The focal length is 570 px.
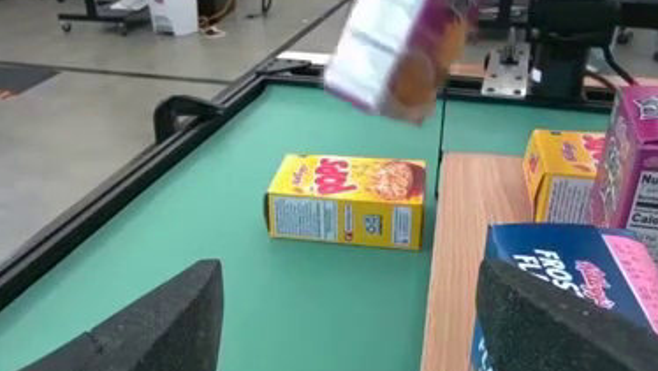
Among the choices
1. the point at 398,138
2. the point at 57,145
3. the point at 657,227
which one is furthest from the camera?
the point at 57,145

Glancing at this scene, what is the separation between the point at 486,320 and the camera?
10.2 cm

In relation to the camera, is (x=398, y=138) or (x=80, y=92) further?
(x=80, y=92)

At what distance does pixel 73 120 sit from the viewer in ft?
7.812

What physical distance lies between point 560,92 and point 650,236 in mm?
461

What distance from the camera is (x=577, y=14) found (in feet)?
1.972

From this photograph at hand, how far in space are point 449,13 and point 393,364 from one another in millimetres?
207

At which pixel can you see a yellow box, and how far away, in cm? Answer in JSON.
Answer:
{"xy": [345, 201], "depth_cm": 43.1}

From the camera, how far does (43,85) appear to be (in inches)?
107.89

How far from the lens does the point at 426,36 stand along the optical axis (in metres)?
0.310

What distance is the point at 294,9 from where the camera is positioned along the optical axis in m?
3.638

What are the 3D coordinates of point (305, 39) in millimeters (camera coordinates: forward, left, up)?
(3114, 133, 798)

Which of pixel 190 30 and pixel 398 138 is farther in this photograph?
pixel 190 30

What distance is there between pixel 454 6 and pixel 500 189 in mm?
175

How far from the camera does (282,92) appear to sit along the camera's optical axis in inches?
28.60

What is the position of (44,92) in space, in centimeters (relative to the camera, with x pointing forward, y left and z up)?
(266.9, 137.1, 45.0)

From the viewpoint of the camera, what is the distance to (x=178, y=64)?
2886mm

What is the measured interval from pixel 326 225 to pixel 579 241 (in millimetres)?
290
